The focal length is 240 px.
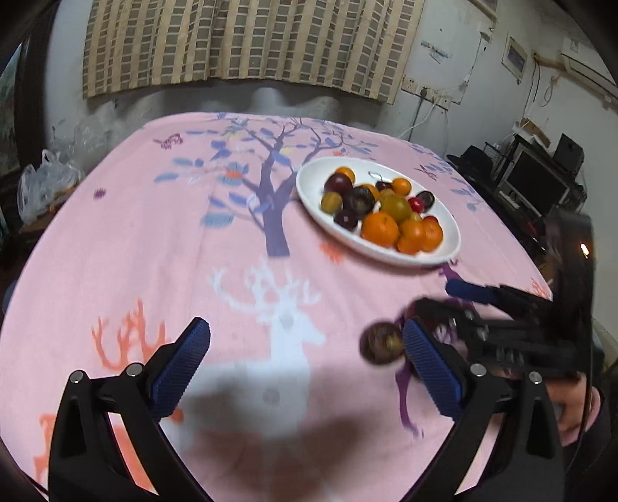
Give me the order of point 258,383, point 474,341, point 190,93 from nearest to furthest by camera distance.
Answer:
point 474,341 < point 258,383 < point 190,93

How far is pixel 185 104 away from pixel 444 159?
56.53 inches

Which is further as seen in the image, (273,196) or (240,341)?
(273,196)

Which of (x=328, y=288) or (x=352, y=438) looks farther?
(x=328, y=288)

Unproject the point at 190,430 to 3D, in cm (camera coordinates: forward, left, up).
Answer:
(11.7, 8.1, -12.3)

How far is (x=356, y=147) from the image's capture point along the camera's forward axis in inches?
20.96

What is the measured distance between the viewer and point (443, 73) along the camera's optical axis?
81.2 cm

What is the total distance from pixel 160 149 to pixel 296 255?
0.348 metres

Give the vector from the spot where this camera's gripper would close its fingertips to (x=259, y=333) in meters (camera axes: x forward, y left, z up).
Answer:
(0.055, 0.038, -0.030)

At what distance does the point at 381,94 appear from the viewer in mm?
812

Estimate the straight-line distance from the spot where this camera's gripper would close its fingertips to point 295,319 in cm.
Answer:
7.5

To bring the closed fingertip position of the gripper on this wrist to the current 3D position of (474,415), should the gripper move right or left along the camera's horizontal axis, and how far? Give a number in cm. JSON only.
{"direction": "right", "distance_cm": 4.8}

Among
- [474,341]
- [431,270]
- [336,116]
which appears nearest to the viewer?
[474,341]

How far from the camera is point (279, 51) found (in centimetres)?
69.3

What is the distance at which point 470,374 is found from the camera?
0.060m

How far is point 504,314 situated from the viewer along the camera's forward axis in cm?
24.7

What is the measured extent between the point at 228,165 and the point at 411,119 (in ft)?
3.604

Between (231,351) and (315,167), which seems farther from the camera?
(315,167)

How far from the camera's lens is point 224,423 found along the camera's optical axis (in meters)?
0.128

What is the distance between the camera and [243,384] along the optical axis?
0.153 m

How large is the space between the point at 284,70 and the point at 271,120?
442 mm

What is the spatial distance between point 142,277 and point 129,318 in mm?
45

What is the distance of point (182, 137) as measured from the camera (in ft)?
1.314

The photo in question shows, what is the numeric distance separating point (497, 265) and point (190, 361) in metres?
0.453

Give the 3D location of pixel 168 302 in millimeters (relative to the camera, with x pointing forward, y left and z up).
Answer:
(182, 121, -42)

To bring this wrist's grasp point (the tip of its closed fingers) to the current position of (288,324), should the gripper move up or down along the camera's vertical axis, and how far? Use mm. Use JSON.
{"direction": "down", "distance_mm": 25}

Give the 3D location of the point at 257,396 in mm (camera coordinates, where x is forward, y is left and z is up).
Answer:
(149, 35, -104)
